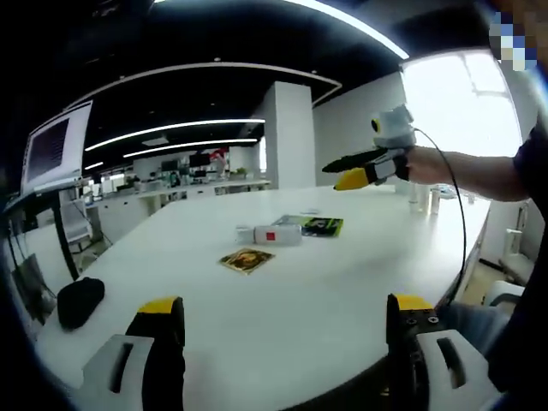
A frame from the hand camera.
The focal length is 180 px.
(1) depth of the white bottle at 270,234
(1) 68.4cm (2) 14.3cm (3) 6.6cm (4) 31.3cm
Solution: 4
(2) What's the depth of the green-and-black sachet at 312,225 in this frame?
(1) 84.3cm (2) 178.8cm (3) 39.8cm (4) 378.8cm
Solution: 3
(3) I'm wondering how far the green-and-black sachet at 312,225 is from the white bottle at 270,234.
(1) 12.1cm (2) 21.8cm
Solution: 1
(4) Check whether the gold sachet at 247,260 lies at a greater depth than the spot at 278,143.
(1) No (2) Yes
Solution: 1
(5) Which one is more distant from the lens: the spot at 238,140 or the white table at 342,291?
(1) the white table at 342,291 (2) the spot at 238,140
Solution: 2
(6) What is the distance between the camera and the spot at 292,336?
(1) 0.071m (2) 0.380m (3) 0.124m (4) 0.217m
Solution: 3
